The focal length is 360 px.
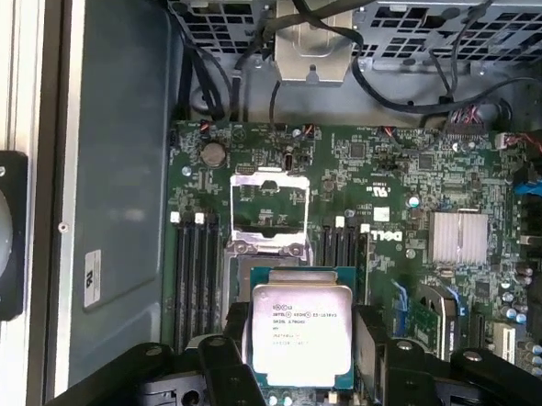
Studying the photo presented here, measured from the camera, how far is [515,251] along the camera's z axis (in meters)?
0.303

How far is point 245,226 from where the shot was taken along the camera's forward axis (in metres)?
0.312

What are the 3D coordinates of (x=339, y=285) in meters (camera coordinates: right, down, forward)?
(0.029, 0.034, 0.152)

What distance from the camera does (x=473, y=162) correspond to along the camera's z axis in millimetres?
305

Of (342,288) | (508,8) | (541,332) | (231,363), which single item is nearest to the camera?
(231,363)

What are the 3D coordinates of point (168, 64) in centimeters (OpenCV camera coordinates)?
(-8.9, -12.0, 31.4)

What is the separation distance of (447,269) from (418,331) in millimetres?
68

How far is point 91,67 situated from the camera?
17.6cm

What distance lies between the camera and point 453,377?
10.6cm

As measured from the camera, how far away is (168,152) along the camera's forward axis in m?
0.313

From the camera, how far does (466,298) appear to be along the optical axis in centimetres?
30.4

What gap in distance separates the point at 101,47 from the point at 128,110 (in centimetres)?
4.9

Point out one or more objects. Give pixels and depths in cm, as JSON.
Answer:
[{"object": "motherboard", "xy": [411, 177], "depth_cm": 30.7}, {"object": "cpu", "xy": [301, 323], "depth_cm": 14.8}]

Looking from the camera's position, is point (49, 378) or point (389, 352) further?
point (49, 378)

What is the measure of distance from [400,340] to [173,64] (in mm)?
296

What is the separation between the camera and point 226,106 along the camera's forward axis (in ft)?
1.084

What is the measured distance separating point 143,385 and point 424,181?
0.906ft

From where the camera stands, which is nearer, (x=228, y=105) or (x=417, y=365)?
(x=417, y=365)
